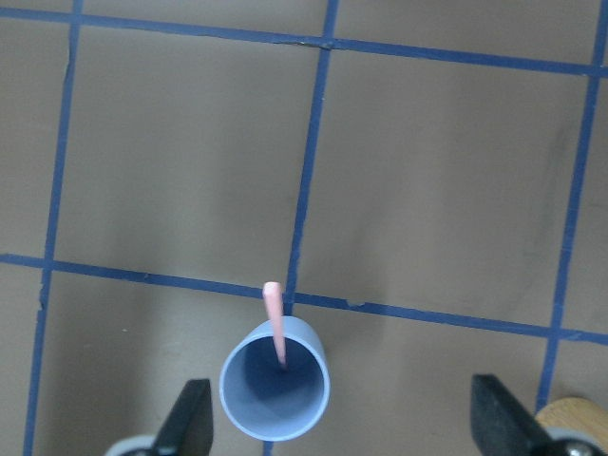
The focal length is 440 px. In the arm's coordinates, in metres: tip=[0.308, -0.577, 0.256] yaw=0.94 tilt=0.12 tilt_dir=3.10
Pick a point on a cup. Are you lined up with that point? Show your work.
Cup: at (273, 403)
Going straight down, the gripper lands at: (338, 291)
Gap right in the image ≈ -0.057 m
Gap up in the image ≈ -0.088 m
Image right, in the arm's axes = (cos(yaw), sin(yaw)) = (cos(0.94), sin(0.94)) = (0.590, 0.808)
Image up, in the arm's axes = (-sin(yaw), cos(yaw)) = (-0.808, 0.590)
Move = gap right × image right + gap up × image up = -0.057 × (0.590, 0.808) + (-0.088) × (-0.808, 0.590) = (0.037, -0.098) m
New position = tip + move = (0.308, -0.577) + (0.037, -0.098) = (0.345, -0.675) m
Distance to move = √(0.037² + (-0.098)²) = 0.105 m
Lined up (within 0.02 m)? 0.105 ≥ 0.02, so no
